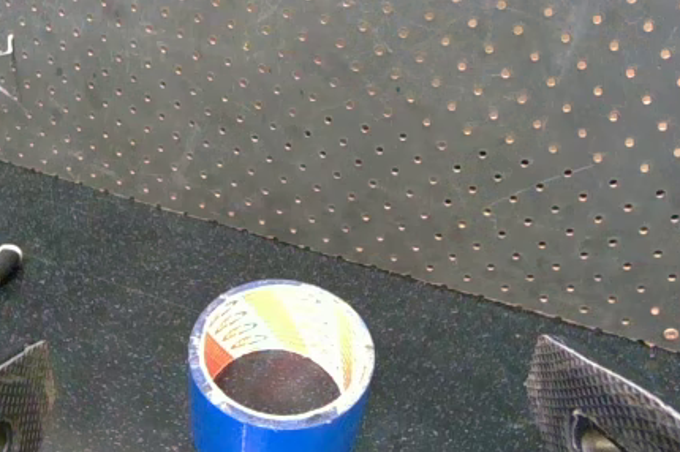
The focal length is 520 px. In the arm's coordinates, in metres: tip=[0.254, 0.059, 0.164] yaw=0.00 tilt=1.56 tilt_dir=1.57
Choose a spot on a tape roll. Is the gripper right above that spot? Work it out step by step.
Tape roll: at (282, 372)
Where the gripper would land: below the image
Offset right in the image ~ 0.008 m
Offset up in the image ~ 0.137 m
Image right, in the arm's axes = (cos(yaw), sin(yaw)) = (cos(0.00), sin(0.00)) = (1.000, 0.000)
Image up, in the arm's axes = (-sin(yaw), cos(yaw)) = (0.000, 1.000)
Move = offset right * image right + offset up * image up = 0.008 * (1.000, 0.000) + 0.137 * (0.000, 1.000) = (0.008, 0.137) m
Target = tip + move = (0.254, 0.059) + (0.008, 0.137) = (0.262, 0.196) m
Length of the move = sqrt(0.008**2 + 0.137**2) = 0.137 m
Lined up (within 0.02 m)? 0.137 >= 0.02, so no
